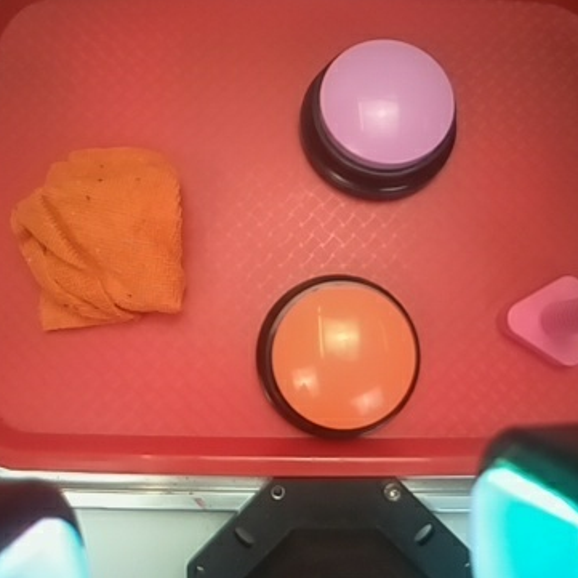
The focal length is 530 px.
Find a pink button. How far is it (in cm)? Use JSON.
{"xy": [383, 109], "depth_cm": 26.8}
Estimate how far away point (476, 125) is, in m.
0.30
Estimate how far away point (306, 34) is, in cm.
30.8
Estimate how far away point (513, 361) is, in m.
0.29
